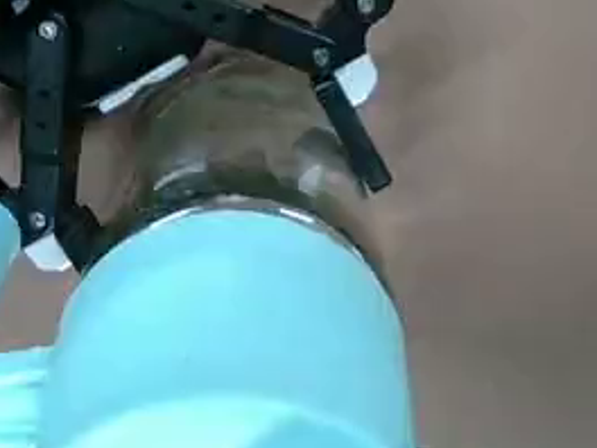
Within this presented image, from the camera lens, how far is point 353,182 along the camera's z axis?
25.9 cm

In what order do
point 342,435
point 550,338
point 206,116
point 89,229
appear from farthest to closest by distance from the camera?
point 550,338 → point 89,229 → point 206,116 → point 342,435

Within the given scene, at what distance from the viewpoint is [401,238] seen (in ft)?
1.102

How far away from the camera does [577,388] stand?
0.355 metres

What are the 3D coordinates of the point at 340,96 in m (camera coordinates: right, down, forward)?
(0.012, -0.038, 0.259)

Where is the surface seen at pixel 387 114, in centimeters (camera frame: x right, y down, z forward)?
(3.3, -4.1, 32.3)

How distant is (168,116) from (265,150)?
6.4cm

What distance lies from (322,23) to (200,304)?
0.142 metres

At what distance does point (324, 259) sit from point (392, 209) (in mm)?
184

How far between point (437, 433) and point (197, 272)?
0.238 metres

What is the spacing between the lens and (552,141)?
1.081 ft

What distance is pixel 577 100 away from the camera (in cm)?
32.6

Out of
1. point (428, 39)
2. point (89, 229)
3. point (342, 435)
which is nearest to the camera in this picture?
point (342, 435)

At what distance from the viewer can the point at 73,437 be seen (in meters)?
0.120

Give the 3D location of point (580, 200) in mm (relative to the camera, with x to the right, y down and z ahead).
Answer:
(107, -9, 336)

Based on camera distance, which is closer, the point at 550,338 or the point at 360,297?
the point at 360,297

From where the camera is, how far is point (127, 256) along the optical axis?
0.505 feet

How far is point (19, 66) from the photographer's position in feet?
0.826

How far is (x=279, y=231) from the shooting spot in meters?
0.155

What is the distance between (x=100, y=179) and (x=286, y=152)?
115 millimetres

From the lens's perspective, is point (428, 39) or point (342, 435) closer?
point (342, 435)

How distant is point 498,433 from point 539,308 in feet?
0.178

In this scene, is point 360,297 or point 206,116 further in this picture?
point 206,116
